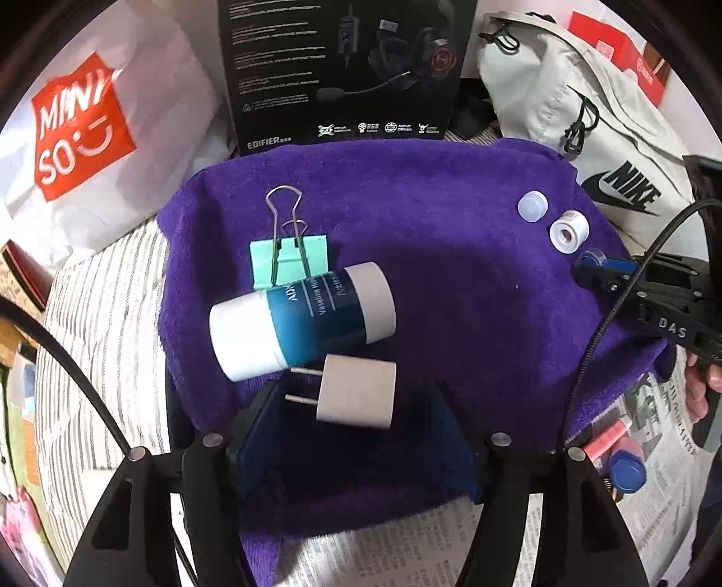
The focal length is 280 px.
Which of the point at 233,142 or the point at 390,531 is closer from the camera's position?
the point at 390,531

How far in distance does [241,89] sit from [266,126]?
4.4 centimetres

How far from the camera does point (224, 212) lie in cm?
15.6

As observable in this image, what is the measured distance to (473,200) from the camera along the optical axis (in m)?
0.193

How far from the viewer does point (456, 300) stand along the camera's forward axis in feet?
0.493

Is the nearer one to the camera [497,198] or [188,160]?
[188,160]

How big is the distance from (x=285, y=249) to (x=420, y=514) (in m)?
0.148

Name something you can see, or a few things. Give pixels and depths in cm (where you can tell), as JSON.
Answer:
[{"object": "white Miniso bag", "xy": [90, 127]}, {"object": "mint binder clip", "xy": [289, 262], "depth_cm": 14.1}, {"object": "white plug adapter", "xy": [357, 398], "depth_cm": 9.9}, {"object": "purple towel", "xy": [451, 253], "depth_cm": 16.6}, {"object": "blue cap", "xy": [627, 470]}]

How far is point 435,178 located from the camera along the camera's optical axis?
0.191m

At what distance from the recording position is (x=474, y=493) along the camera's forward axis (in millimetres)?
61

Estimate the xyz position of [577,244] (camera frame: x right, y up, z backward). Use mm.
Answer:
(174, 54, -163)

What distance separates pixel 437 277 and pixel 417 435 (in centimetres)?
9.0

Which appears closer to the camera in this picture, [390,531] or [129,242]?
[390,531]

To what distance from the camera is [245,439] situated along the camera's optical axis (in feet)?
0.237

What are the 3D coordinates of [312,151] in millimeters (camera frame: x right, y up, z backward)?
(-30, 110, -163)

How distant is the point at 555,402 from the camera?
125 mm

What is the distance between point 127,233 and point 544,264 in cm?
34.2

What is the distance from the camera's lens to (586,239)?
16.9 cm
